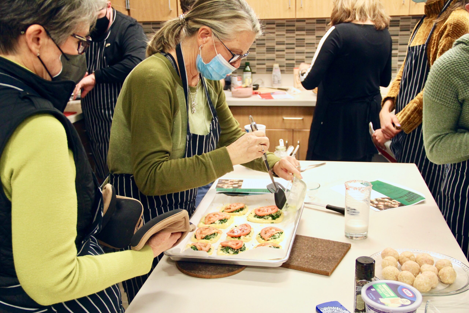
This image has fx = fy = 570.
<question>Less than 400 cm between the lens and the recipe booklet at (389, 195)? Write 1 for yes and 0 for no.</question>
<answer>1</answer>
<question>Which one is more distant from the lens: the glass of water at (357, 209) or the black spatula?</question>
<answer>The black spatula</answer>
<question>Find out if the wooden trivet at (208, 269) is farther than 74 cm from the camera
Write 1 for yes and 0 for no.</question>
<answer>1</answer>
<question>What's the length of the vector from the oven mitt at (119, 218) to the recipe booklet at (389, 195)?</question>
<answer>Roughly 85 cm</answer>
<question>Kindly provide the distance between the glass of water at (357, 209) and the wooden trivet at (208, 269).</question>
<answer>Roughly 43 cm</answer>
